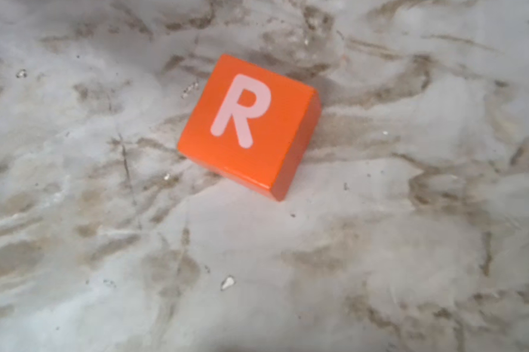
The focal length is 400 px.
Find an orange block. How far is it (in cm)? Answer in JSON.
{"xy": [248, 131], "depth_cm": 10.9}
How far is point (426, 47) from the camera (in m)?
0.123
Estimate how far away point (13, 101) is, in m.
0.141
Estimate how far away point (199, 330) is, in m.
0.114
